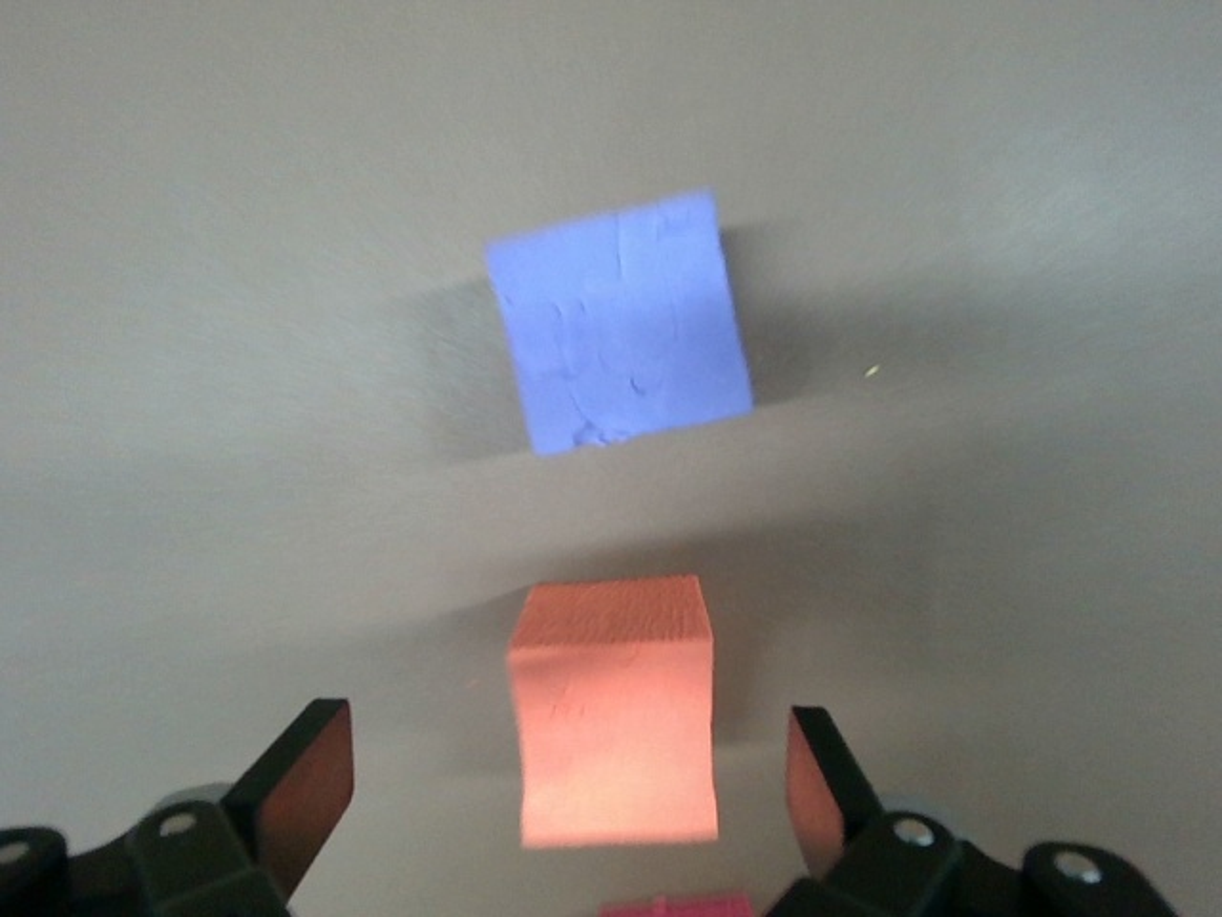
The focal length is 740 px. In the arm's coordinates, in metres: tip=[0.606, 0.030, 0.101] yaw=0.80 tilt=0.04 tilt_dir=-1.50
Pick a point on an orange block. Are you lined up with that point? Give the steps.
Orange block: pixel (608, 658)
Where the gripper would land: (583, 673)
Gap right in the image ≈ 0.006 m
Gap up in the image ≈ 0.005 m
Image right, in the arm's axes = (cos(yaw), sin(yaw)) = (cos(0.80), sin(0.80)) = (0.697, 0.717)
Image up, in the arm's axes = (-sin(yaw), cos(yaw)) = (-0.717, 0.697)
Move = gap right · image right + gap up · image up = 0.006 · (0.697, 0.717) + 0.005 · (-0.717, 0.697) = (0.001, 0.008) m
Target = tip + move = (0.606, 0.030) + (0.001, 0.008) = (0.607, 0.038) m
Length of the move = √(0.001² + 0.008²) = 0.008 m
Lined up (within 0.02 m)? 0.008 < 0.02, so yes
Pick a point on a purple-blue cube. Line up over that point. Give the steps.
Purple-blue cube: pixel (617, 306)
Where the gripper would land: (583, 673)
Gap right in the image ≈ 0.011 m
Gap up in the image ≈ 0.100 m
Image right, in the arm's axes = (cos(yaw), sin(yaw)) = (cos(0.80), sin(0.80)) = (0.697, 0.717)
Image up, in the arm's axes = (-sin(yaw), cos(yaw)) = (-0.717, 0.697)
Move = gap right · image right + gap up · image up = 0.011 · (0.697, 0.717) + 0.100 · (-0.717, 0.697) = (-0.064, 0.078) m
Target = tip + move = (0.606, 0.030) + (-0.064, 0.078) = (0.542, 0.108) m
Length of the move = √((-0.064)² + 0.078²) = 0.101 m
Lined up already (within 0.02 m)? 0.101 ≥ 0.02, so no
